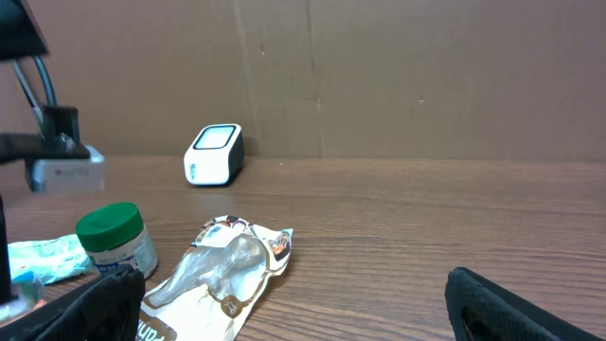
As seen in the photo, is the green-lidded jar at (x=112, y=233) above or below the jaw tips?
above

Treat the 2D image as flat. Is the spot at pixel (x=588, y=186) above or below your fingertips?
above

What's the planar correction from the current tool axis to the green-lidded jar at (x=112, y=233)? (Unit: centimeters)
left: 20.5 centimeters, down: 12.9 centimeters

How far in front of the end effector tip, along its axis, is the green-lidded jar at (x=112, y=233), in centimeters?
19.8 centimeters

